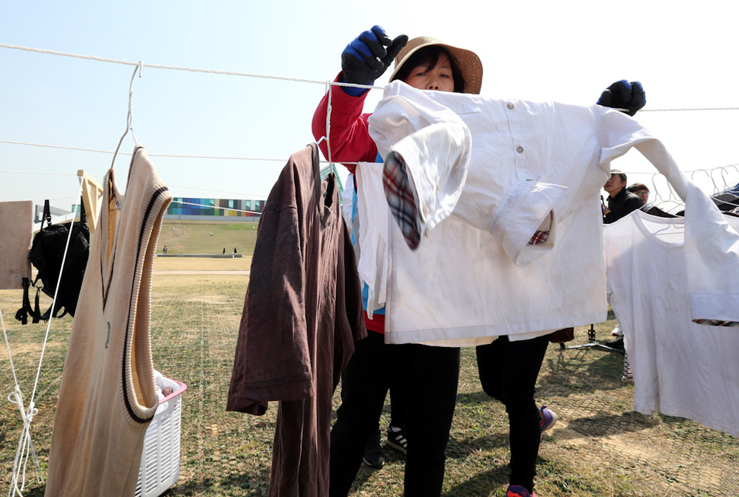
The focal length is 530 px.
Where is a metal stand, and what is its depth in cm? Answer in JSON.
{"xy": [592, 343], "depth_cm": 449.8}
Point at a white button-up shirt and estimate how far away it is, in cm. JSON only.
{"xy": [500, 211], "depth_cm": 146.3}
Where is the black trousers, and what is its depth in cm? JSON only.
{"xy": [517, 397], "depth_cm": 193.2}
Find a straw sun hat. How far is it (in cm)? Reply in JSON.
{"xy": [456, 55], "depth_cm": 173.8}
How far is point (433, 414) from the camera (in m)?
1.602
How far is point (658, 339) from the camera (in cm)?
191.5
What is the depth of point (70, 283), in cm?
242.5
